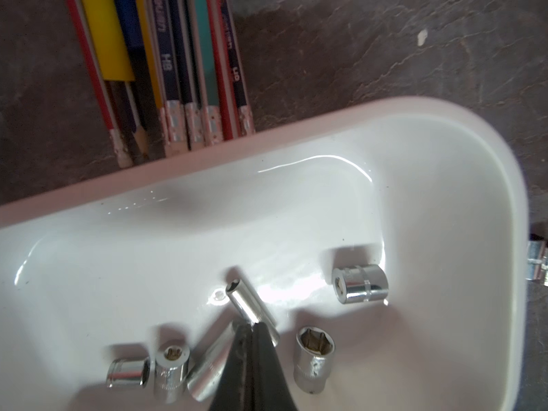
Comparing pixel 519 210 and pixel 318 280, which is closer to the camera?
pixel 519 210

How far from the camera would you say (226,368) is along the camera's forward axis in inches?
2.78

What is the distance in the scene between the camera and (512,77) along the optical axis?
145mm

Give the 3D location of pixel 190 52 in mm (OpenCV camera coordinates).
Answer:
(-33, -57, 88)

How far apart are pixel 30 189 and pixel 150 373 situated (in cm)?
12.6

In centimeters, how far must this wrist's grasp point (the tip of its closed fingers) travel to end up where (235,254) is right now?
5.0

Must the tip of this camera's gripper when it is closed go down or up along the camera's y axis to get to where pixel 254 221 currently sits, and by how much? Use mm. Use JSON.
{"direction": "up", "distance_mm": 41}

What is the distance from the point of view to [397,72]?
0.132m

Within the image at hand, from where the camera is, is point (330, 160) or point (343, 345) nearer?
point (330, 160)

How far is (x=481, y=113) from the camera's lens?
14.7 cm

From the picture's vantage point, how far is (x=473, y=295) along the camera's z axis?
115mm

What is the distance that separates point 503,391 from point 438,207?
0.264ft

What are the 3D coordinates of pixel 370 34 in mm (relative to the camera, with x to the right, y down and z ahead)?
(50, -84, 126)

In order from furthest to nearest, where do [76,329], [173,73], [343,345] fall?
1. [343,345]
2. [76,329]
3. [173,73]

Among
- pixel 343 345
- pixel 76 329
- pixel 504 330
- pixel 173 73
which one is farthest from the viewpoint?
pixel 343 345

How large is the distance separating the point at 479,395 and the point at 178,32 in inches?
8.02

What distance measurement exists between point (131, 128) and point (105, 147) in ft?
0.079

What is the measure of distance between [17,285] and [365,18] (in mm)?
226

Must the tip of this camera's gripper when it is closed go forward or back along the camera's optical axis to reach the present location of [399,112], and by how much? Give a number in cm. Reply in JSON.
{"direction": "back", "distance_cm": 2.1}

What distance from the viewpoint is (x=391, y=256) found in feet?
0.502

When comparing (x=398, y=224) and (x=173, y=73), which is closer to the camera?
(x=173, y=73)

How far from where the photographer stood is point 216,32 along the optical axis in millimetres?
92

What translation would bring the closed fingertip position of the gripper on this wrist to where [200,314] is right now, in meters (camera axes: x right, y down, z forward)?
(-0.038, 0.015, 0.048)

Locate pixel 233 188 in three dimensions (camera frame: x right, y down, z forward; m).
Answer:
(-0.023, -0.009, 0.128)

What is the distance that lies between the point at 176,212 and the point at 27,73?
0.096 meters

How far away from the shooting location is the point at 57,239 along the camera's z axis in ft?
0.382

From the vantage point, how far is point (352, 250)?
15.1cm
